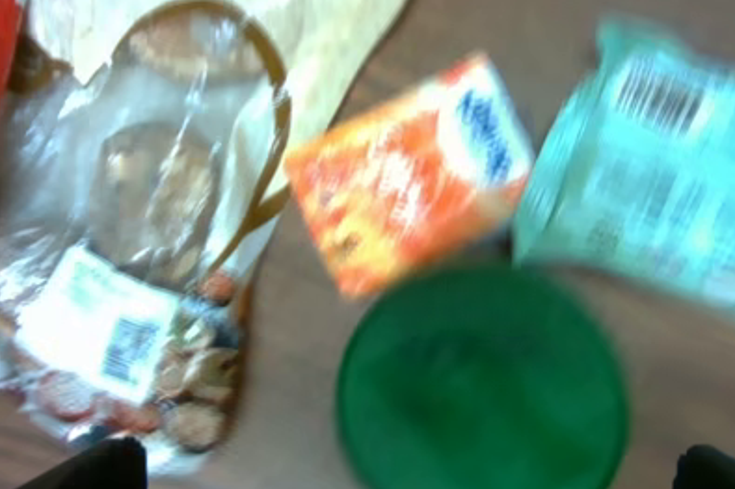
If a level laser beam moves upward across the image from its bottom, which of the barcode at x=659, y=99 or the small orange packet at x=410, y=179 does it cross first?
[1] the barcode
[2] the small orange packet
2
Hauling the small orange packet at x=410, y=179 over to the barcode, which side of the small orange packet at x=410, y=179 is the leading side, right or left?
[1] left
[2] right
2
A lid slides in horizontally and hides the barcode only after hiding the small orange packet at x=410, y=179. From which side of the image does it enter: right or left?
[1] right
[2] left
2
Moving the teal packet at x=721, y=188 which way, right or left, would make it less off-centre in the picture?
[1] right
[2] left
2
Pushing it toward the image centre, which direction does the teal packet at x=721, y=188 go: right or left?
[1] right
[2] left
2
